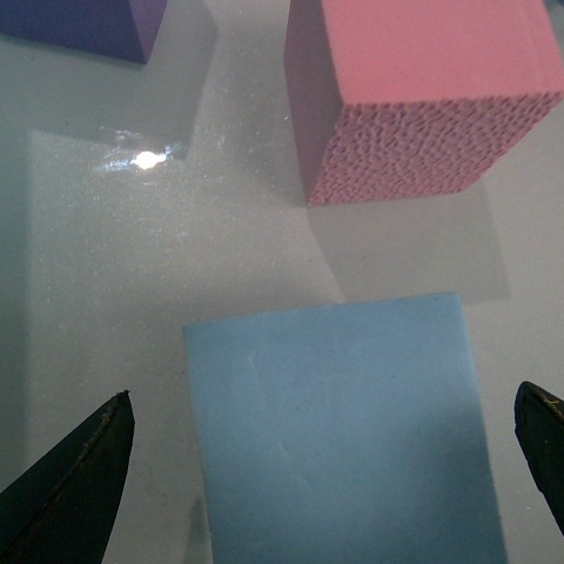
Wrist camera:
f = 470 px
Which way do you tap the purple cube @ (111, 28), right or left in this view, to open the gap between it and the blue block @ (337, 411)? left
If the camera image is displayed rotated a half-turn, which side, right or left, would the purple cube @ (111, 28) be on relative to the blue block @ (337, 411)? right
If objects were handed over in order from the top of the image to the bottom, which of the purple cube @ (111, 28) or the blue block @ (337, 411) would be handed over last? the blue block
